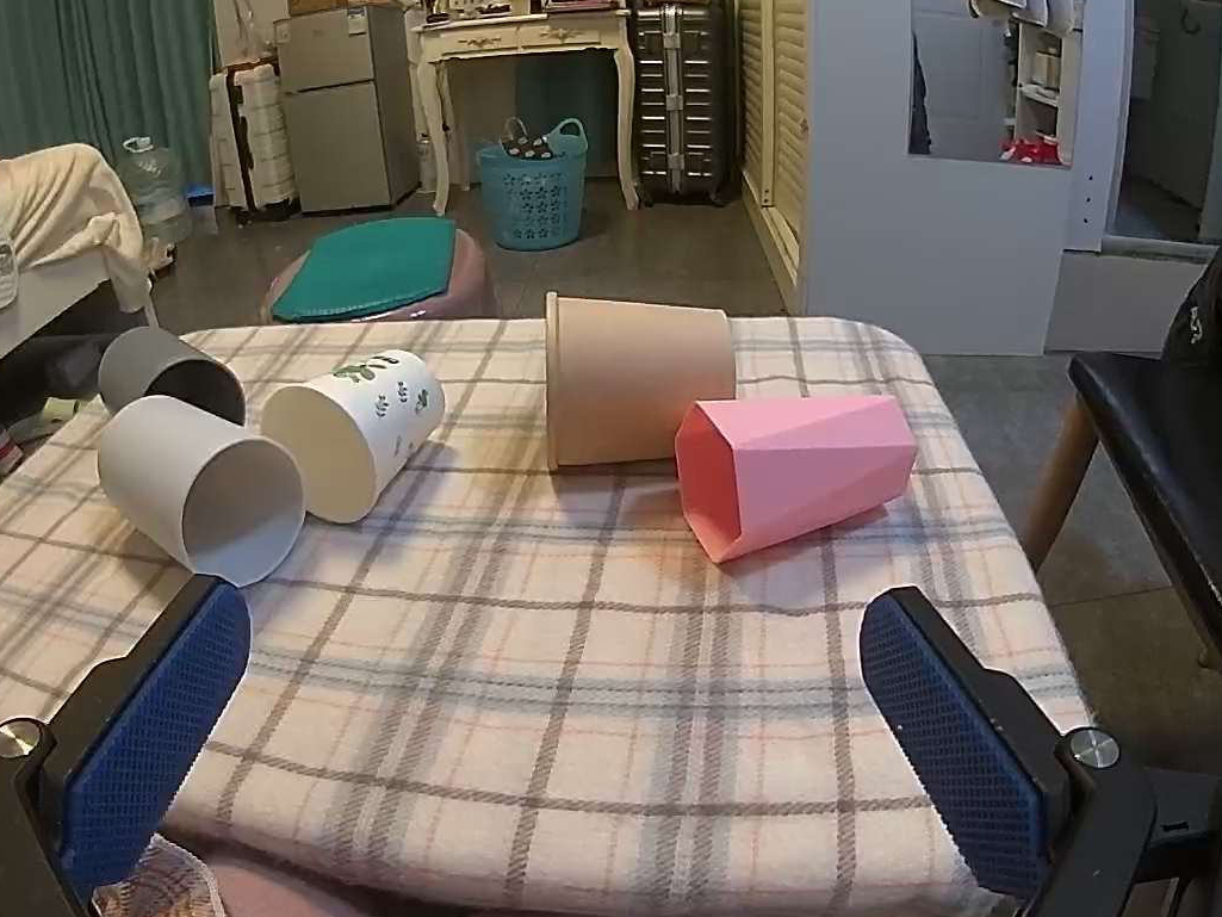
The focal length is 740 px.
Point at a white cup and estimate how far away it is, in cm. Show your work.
Pixel: (357, 423)
Edges: (332, 373), (391, 479)
Apparent size = sqrt((391 - 332)^2 + (479 - 373)^2) = 121 px
Physical size: about 5.6 cm
Distance from the camera = focal length * physical size / apparent size = 740 * 5.6 / 121 = 34.2 cm
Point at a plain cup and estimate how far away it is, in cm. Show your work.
Pixel: (628, 370)
Edges: (547, 380), (734, 380)
Apparent size = 734 - 547 = 187 px
Physical size: about 8.6 cm
Distance from the camera = focal length * physical size / apparent size = 740 * 8.6 / 187 = 34.0 cm
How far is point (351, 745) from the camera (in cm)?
22.9
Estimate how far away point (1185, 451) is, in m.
0.415
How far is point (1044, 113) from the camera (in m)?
1.205
